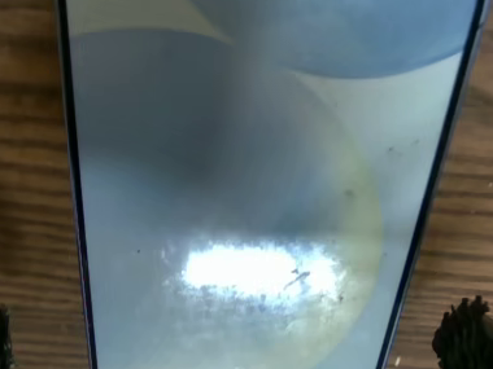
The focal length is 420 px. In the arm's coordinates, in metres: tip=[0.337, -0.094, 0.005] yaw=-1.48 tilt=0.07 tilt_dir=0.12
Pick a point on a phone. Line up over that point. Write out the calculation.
Phone: pixel (266, 64)
Where the gripper would land: (210, 307)
Offset right in the image ≈ 0.011 m
Offset up in the image ≈ 0.057 m
Image right, in the arm's axes = (cos(yaw), sin(yaw)) = (cos(-1.48), sin(-1.48)) = (0.091, -0.996)
Image up, in the arm's axes = (-sin(yaw), cos(yaw)) = (0.996, 0.091)
Move = offset right * image right + offset up * image up = 0.011 * (0.091, -0.996) + 0.057 * (0.996, 0.091) = (0.058, -0.006) m
Goal = tip + move = (0.337, -0.094) + (0.058, -0.006) = (0.395, -0.100) m
Length of the move = sqrt(0.058^2 + (-0.006)^2) = 0.058 m
Lined up before moving (within 0.02 m)? 0.058 >= 0.02, so no
